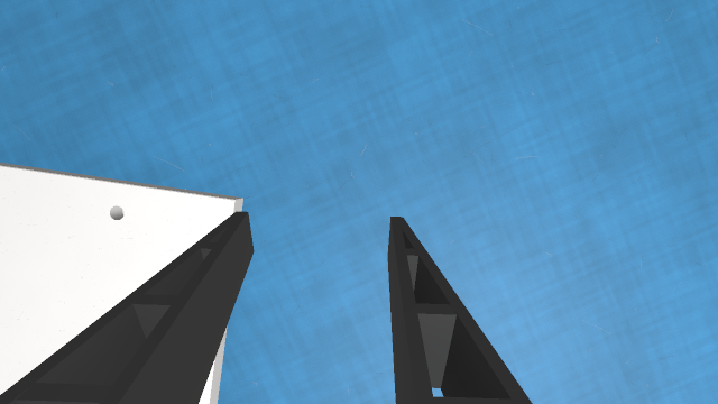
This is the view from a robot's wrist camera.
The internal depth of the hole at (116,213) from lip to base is 11 millimeters.
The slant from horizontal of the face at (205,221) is 0 deg.
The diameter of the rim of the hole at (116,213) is 8 millimeters.
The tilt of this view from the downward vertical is 4 deg.
